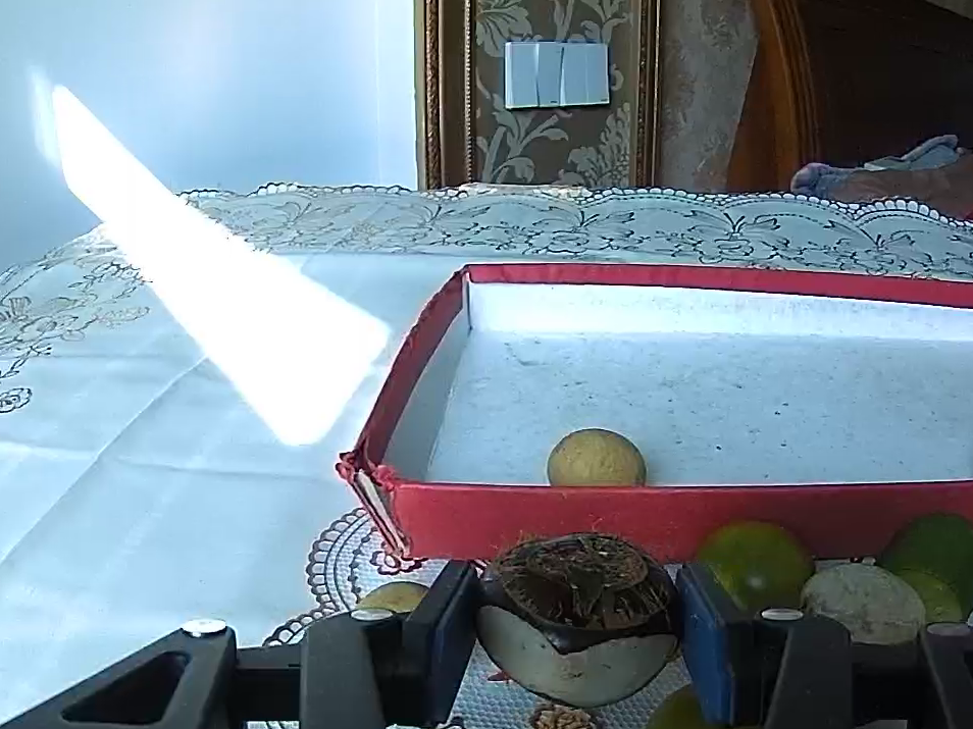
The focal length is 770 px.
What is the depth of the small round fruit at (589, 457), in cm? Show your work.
Physical size ≈ 3.0 cm
Endpoints: (547, 458), (641, 456)
Size in pixels = √((641 - 547)² + (458 - 456)²) = 94 px
Distance = focal length · physical size / size in pixels = 770 · 3.0 / 94 = 24.6 cm
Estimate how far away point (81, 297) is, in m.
0.43
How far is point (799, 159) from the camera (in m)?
1.22
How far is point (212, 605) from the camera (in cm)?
20.2
